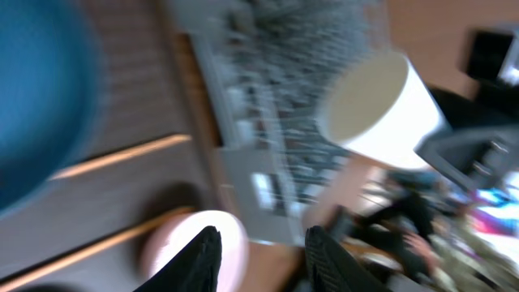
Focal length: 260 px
The gap between the jaw tips and the large dark-blue round plate at x=49, y=72 is about 22.4 cm.
